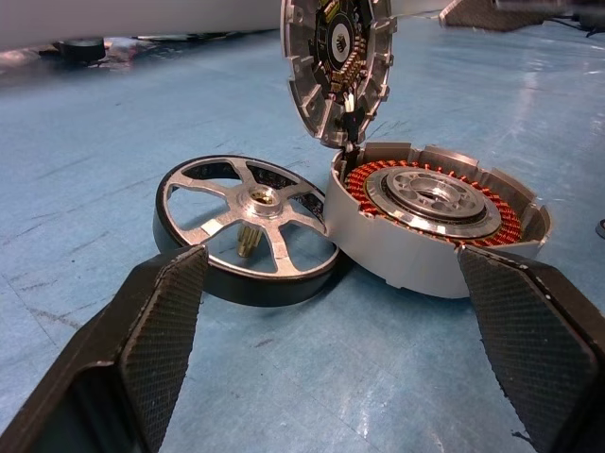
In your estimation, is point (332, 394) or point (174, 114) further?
point (174, 114)

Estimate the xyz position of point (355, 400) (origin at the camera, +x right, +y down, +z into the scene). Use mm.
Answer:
(17, 54, 119)

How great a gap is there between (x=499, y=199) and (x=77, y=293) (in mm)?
190

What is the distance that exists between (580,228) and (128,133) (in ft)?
1.007

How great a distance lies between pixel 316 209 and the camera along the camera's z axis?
0.602ft

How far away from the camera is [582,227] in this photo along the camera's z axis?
0.199 metres

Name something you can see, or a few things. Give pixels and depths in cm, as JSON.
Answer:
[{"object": "raised lid", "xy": [338, 65], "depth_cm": 16.5}, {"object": "spoked rotor", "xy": [247, 230], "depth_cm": 16.3}, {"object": "motor housing", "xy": [437, 214], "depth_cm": 14.8}]

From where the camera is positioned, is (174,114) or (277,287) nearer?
(277,287)

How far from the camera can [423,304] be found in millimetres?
152

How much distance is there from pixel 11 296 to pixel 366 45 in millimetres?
188

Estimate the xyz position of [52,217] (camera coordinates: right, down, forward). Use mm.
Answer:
(-132, -7, 194)

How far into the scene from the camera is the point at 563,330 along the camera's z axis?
63 millimetres

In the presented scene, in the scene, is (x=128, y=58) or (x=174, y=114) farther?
(x=128, y=58)

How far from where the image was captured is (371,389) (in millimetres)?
122

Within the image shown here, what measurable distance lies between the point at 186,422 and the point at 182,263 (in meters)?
0.057

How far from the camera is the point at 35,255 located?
17.0cm

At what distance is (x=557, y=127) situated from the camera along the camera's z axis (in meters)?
0.321

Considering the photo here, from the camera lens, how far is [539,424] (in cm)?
7.0
